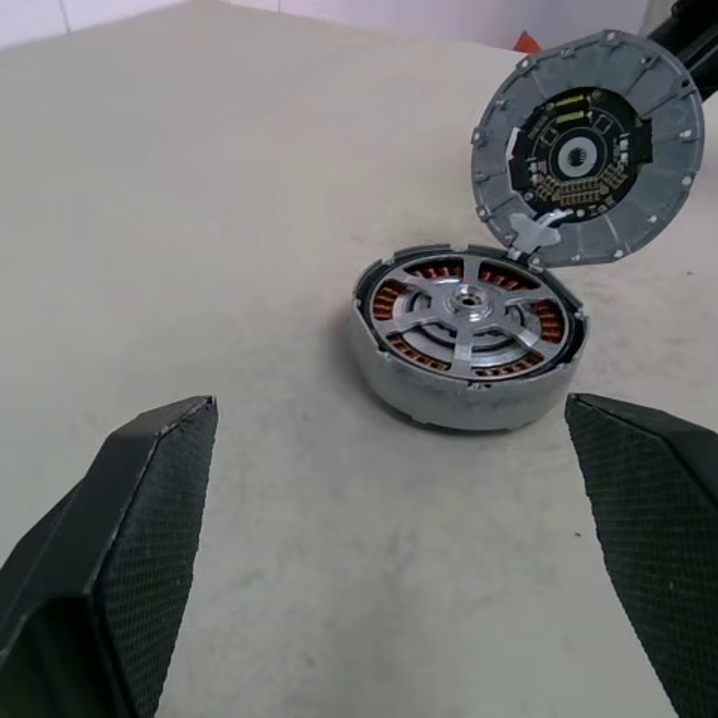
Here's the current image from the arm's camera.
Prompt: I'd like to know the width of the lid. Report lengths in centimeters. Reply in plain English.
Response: For the lid, the width is 7.7 centimeters.

